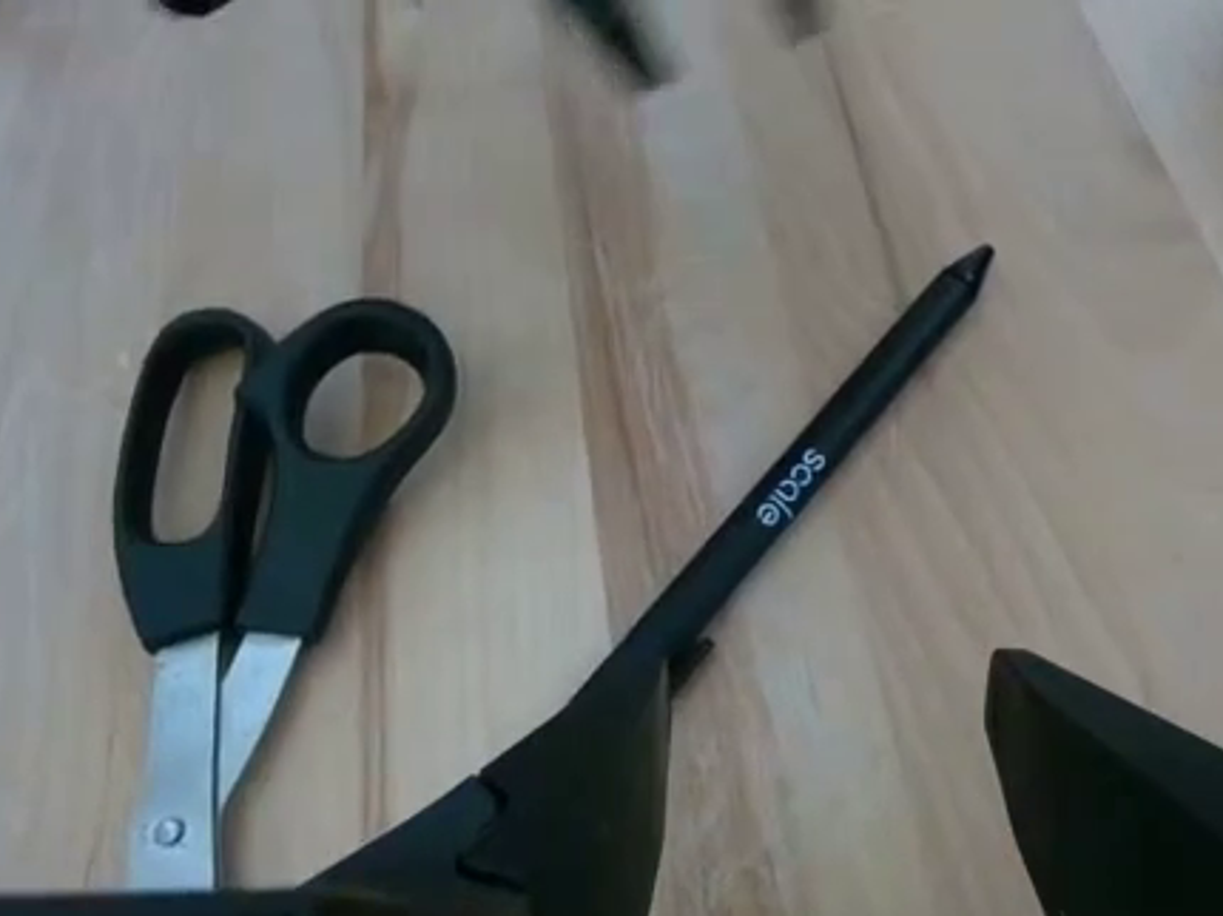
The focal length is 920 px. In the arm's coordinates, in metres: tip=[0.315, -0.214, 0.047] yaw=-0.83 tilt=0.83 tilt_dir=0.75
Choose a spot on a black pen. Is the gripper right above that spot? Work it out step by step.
Black pen: at (800, 485)
Spot straight below the gripper: (797, 778)
Gap right in the picture ≈ 0.002 m
Gap up in the picture ≈ 0.054 m
Picture right, in the arm's axes = (cos(yaw), sin(yaw)) = (cos(-0.83), sin(-0.83)) = (0.675, -0.738)
Picture up, in the arm's axes = (-sin(yaw), cos(yaw)) = (0.738, 0.675)
Move = gap right × picture right + gap up × picture up = 0.002 × (0.675, -0.738) + 0.054 × (0.738, 0.675) = (0.041, 0.035) m
New position = tip + move = (0.315, -0.214) + (0.041, 0.035) = (0.356, -0.179) m
Distance to move = √(0.041² + 0.035²) = 0.054 m
Lined up (within 0.02 m)? 0.054 ≥ 0.02, so no
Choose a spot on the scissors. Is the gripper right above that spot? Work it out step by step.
Scissors: at (231, 556)
Spot straight below the gripper: (797, 778)
Gap right in the picture ≈ -0.107 m
Gap up in the picture ≈ 0.041 m
Picture right, in the arm's axes = (cos(yaw), sin(yaw)) = (cos(-0.83), sin(-0.83)) = (0.675, -0.738)
Picture up, in the arm's axes = (-sin(yaw), cos(yaw)) = (0.738, 0.675)
Move = gap right × picture right + gap up × picture up = -0.107 × (0.675, -0.738) + 0.041 × (0.738, 0.675) = (-0.042, 0.107) m
New position = tip + move = (0.315, -0.214) + (-0.042, 0.107) = (0.273, -0.107) m
Distance to move = √((-0.042)² + 0.107²) = 0.115 m
Lined up (within 0.02 m)? 0.115 ≥ 0.02, so no
